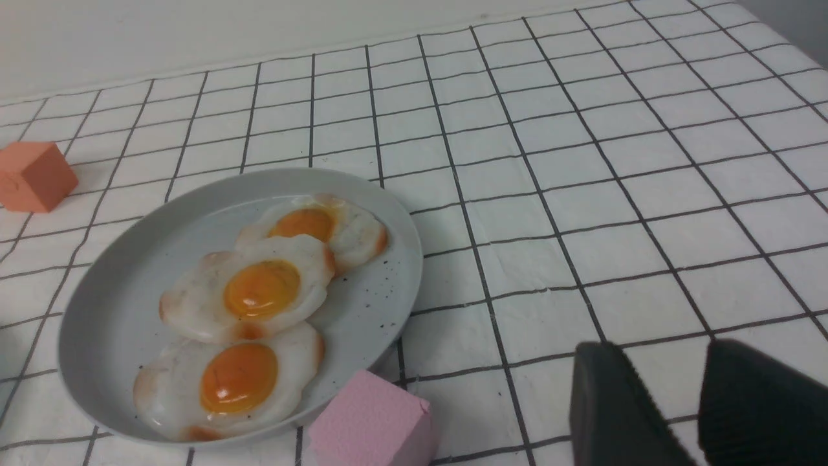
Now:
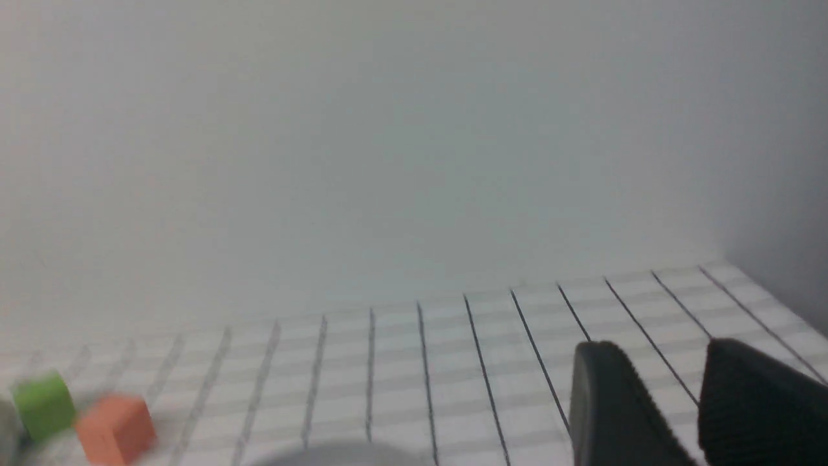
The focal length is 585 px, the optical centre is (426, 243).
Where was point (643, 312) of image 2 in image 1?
[613, 44]
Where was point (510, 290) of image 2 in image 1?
[469, 27]
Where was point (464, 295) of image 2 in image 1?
[419, 36]
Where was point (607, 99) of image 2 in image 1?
out of view
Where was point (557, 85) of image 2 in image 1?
out of view
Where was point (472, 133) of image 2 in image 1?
out of view
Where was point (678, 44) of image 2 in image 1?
out of view
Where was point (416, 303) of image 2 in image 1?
[364, 45]
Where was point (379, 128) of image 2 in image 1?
out of view
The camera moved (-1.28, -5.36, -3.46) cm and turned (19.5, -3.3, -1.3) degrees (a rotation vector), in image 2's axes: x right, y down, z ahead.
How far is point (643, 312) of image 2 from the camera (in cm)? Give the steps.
Match in image 1: (613, 44)
Lens distortion: small
With the camera's turn undone = (613, 44) rotated by (-19.5, 3.3, 1.3) degrees = (642, 253)
Shift in y = 253 − 312 = -59 px
Pixels from centre = 253 − 243 = 10 px
Depth = (focal length × move down − pixels from centre × move ahead) ÷ shift = (585 × (-5.36) − 10 × (-3.46)) ÷ (-59) = (-3135.6 − (-34.6)) ÷ (-59) = -3101 ÷ (-59) = 52.6 cm
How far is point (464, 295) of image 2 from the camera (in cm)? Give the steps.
Match in image 1: (419, 36)
Lens distortion: small
With the camera's turn undone = (419, 36) rotated by (-19.5, 3.3, 1.3) degrees = (455, 243)
Shift in y = 243 − 295 = -52 px
Pixels from centre = 243 − 243 = 0 px
Depth = (focal length × move down − pixels from centre × move ahead) ÷ shift = (585 × (-5.36) − 0 × (-3.46)) ÷ (-52) = (-3135.6 − 0) ÷ (-52) = -3135.6 ÷ (-52) = 60.3 cm
